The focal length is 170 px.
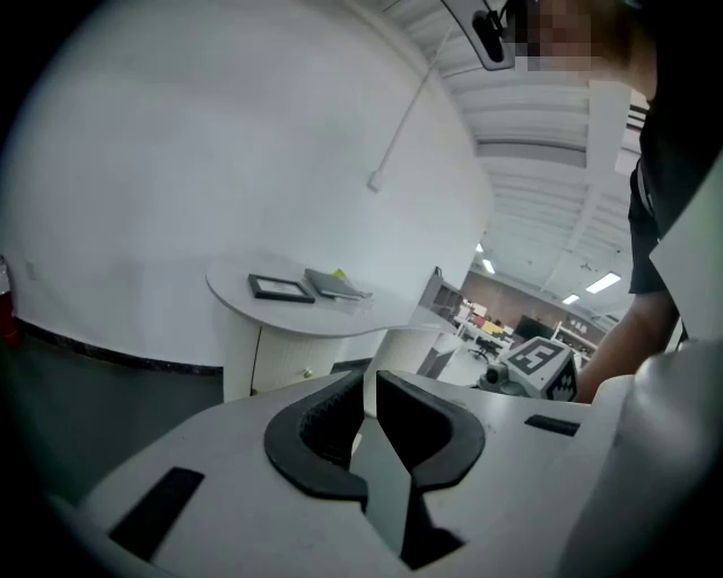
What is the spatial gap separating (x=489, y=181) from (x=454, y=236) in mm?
1125

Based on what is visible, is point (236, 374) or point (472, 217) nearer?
point (236, 374)

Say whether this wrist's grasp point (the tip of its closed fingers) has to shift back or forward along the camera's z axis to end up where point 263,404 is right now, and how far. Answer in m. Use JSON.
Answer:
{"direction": "back", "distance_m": 0.046}

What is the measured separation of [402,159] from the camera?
2.943ft

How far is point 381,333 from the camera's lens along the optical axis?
1495mm

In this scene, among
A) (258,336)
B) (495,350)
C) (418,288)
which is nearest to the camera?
(258,336)

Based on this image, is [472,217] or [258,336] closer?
[258,336]

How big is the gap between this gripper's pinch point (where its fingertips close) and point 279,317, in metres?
0.258

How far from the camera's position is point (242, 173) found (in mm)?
508

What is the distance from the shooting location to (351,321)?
44.3 cm

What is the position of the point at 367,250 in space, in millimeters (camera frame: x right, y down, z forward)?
(23, -243, 1031)

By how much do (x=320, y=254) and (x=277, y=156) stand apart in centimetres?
49.7

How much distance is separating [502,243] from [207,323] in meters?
4.804

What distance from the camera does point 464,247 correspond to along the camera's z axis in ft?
6.070

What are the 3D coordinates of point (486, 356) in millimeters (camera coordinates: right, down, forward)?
(3333, 1824, 3907)

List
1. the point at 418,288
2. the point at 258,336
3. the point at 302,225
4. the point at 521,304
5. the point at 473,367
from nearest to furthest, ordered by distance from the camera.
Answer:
the point at 258,336 < the point at 302,225 < the point at 418,288 < the point at 473,367 < the point at 521,304

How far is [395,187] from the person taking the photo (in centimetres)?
96.0

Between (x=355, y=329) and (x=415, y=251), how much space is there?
1.071 m

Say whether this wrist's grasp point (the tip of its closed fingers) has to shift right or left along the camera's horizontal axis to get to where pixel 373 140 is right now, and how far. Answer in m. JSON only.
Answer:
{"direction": "right", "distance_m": 0.042}

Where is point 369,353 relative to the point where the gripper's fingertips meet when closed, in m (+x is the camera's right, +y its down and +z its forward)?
(0.047, 0.546, 1.417)

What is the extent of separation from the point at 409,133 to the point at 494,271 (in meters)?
5.444

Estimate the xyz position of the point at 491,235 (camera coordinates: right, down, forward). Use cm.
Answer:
(281.9, -119.7, 316.2)

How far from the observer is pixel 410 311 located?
87.0cm

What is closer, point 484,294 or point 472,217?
point 472,217

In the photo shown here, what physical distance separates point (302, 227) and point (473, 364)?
4412mm

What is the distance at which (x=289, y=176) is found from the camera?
621 millimetres

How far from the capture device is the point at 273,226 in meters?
0.673
